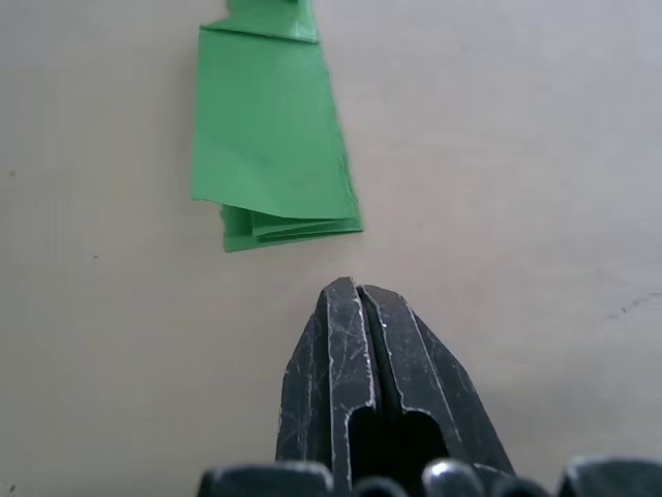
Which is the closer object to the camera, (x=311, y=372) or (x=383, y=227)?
(x=311, y=372)

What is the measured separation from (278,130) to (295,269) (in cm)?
4.8

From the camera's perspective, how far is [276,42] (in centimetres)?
15.0

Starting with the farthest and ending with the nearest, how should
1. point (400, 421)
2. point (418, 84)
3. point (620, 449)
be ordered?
point (418, 84), point (620, 449), point (400, 421)

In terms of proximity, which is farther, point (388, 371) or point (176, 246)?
point (176, 246)

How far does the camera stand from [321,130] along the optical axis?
135 mm

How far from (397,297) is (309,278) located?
1.45 inches

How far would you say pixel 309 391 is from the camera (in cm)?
6.2

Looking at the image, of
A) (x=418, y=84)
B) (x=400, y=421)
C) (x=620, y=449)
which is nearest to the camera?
(x=400, y=421)

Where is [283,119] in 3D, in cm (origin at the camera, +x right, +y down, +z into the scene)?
(-1.6, -4.2, 13.4)

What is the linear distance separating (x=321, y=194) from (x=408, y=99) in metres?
0.051

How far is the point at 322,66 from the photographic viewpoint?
15.0 cm

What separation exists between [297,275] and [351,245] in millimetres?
18

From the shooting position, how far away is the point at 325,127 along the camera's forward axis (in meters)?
0.137

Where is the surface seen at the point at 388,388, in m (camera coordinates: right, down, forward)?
(0.009, 0.022, 0.061)

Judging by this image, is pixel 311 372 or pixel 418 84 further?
pixel 418 84

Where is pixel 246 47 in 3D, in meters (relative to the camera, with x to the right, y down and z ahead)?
(-0.031, -0.072, 0.147)

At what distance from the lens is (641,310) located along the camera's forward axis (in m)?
0.113

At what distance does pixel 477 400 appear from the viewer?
0.206 feet

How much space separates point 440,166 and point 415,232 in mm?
26

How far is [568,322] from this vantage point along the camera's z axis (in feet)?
0.363

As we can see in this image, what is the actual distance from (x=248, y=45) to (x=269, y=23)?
15 mm

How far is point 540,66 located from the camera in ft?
0.505
